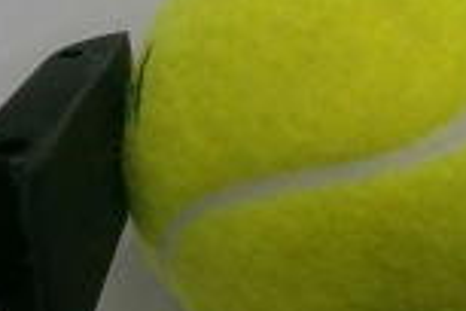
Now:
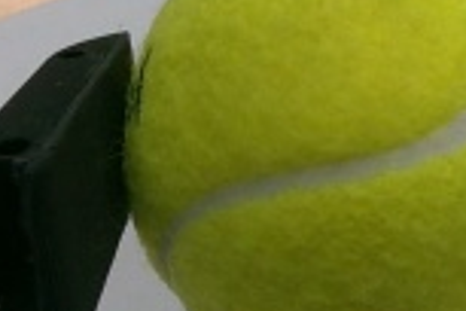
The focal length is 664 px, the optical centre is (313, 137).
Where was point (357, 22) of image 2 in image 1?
moved
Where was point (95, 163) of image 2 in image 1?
on the gripper
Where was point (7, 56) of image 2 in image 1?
out of view
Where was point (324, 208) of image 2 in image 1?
moved
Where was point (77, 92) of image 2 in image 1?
on the gripper
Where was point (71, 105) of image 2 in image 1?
on the gripper
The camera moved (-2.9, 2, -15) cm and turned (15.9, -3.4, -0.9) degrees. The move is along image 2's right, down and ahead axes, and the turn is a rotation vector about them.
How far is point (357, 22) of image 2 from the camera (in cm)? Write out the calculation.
Match in image 1: it moved, so can't triangulate
Depth by eye ≈ 6.2 cm
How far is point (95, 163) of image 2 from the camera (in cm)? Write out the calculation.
Match in image 1: it moves with the camera, so can't triangulate
Depth by eye ≈ 8.6 cm
